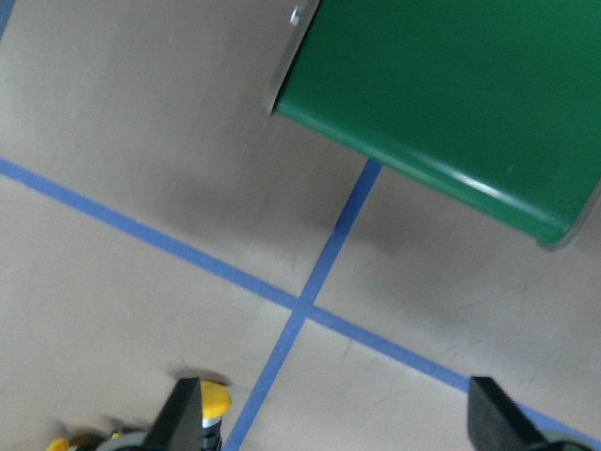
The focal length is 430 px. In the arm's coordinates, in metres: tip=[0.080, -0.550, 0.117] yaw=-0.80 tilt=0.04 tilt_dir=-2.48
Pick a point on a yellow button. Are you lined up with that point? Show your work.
Yellow button: pixel (216, 396)
Where the gripper would land: (323, 291)
Offset right in the image ≈ -0.066 m
Offset up in the image ≈ -0.058 m
Image right, in the arm's axes = (cos(yaw), sin(yaw)) = (cos(-0.80), sin(-0.80)) = (0.697, -0.717)
Image up, in the arm's axes = (-sin(yaw), cos(yaw)) = (0.717, 0.697)
Move = offset right * image right + offset up * image up = -0.066 * (0.697, -0.717) + (-0.058) * (0.717, 0.697) = (-0.088, 0.007) m
New position = tip + move = (0.080, -0.550) + (-0.088, 0.007) = (-0.008, -0.543) m
Distance to move = sqrt((-0.088)^2 + 0.007^2) = 0.088 m
Lined up (within 0.02 m)? 0.088 >= 0.02, so no
